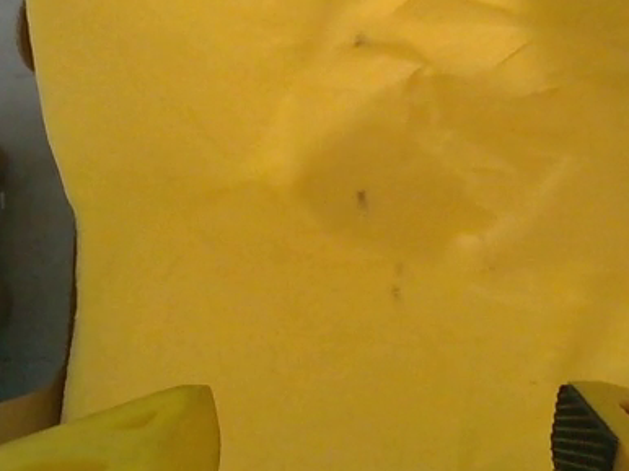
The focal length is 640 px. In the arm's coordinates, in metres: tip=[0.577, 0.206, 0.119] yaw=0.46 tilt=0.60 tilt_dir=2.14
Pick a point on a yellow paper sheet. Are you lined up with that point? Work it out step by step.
Yellow paper sheet: pixel (461, 101)
Where the gripper would land if lowered vertically: (405, 361)
Gap right in the picture ≈ 0.015 m
Gap up in the picture ≈ 0.061 m
Picture right, in the arm's axes = (cos(yaw), sin(yaw)) = (cos(0.46), sin(0.46)) = (0.896, 0.444)
Picture up, in the arm's axes = (-sin(yaw), cos(yaw)) = (-0.444, 0.896)
Move = gap right × picture right + gap up × picture up = 0.015 × (0.896, 0.444) + 0.061 × (-0.444, 0.896) = (-0.014, 0.061) m
New position = tip + move = (0.577, 0.206) + (-0.014, 0.061) = (0.563, 0.267) m
Length of the move = √((-0.014)² + 0.061²) = 0.063 m
Lined up (within 0.02 m)? 0.063 ≥ 0.02, so no
